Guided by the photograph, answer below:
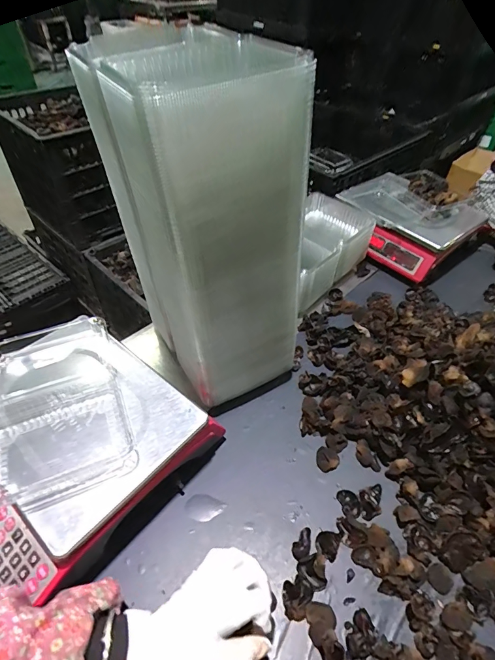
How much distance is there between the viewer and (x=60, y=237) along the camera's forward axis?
1.14 metres

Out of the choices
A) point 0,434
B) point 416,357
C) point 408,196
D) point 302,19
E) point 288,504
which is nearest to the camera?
point 0,434

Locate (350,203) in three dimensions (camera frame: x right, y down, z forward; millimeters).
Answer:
(244, -300, 876)

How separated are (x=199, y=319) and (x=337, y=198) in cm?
56.6

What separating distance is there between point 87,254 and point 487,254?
1.08m

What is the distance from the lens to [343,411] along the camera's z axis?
0.58m

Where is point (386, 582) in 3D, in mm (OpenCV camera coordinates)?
(166, 301, 439)

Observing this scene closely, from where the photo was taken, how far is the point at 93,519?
406 mm

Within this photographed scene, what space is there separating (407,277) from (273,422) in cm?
47.7

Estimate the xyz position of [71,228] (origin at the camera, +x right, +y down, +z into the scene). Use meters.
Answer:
(-0.523, -0.301, 1.102)

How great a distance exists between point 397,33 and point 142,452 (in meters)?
1.89

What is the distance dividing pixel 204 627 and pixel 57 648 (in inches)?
4.98

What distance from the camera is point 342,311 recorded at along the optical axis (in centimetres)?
76.8

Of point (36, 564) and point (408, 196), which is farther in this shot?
point (408, 196)

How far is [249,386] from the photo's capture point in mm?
603

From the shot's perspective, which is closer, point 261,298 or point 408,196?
point 261,298

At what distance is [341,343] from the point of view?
707 millimetres

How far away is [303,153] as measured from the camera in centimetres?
38.2

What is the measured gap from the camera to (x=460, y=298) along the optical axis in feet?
2.86

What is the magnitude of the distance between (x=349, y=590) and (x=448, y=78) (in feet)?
6.38

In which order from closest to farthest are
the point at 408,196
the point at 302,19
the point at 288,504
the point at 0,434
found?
the point at 0,434 < the point at 288,504 < the point at 408,196 < the point at 302,19

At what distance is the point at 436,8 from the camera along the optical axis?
1428 millimetres

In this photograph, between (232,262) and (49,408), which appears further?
(49,408)
